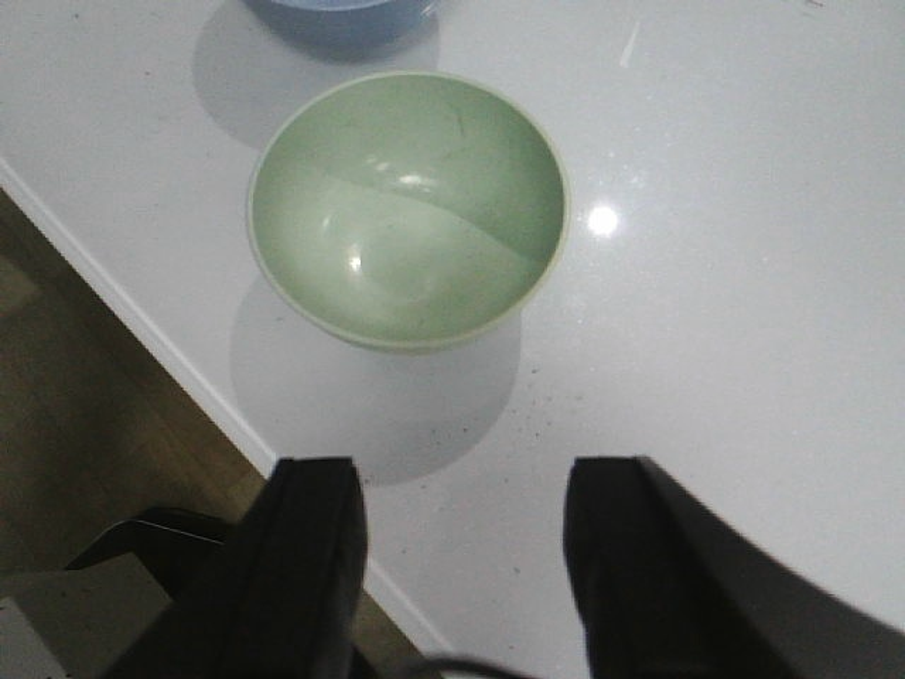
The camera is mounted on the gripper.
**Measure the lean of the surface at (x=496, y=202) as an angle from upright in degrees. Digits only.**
44

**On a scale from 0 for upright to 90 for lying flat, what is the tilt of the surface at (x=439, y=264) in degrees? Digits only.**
81

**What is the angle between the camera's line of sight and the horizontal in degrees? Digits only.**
69

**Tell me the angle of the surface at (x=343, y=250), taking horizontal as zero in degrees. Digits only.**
27

